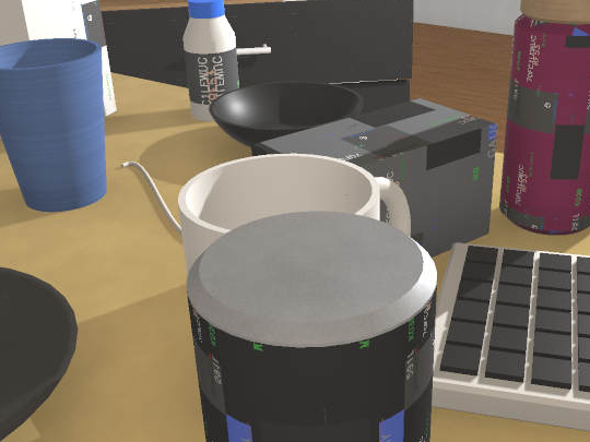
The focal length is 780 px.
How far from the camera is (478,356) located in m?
0.336

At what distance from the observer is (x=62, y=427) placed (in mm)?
334

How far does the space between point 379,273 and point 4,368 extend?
0.219 m

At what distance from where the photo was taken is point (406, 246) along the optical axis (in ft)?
0.769

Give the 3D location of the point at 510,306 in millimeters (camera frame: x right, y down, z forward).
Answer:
(103, 41, 370)

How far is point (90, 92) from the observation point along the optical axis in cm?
50.4

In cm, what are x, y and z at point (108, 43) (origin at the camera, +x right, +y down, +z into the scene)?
(-33.5, -32.1, 141.7)

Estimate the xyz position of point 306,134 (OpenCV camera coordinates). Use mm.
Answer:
(6, -48, 437)

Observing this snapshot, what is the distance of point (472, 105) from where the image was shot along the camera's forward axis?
2870 mm

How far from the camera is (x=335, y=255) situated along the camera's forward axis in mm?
231

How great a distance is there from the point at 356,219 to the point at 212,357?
0.068 metres

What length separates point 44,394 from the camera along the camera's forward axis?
317 millimetres

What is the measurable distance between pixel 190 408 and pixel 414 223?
0.164 meters

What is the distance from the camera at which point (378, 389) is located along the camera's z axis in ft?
0.689

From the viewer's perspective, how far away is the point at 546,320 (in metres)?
0.358
